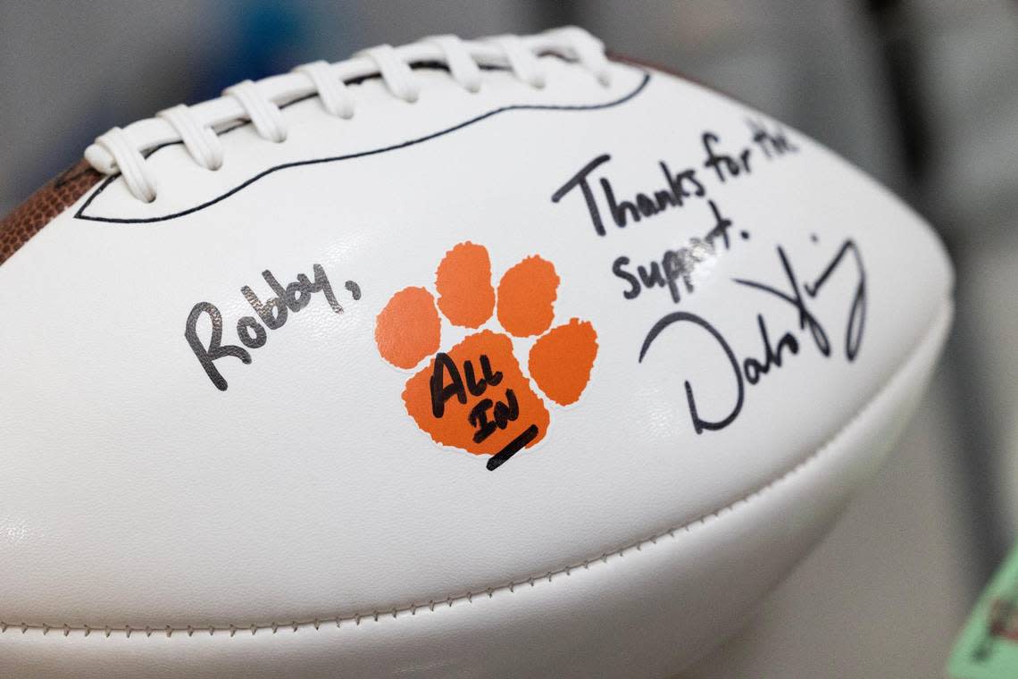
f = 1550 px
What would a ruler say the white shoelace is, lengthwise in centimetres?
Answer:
11.0
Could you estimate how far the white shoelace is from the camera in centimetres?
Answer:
32.8
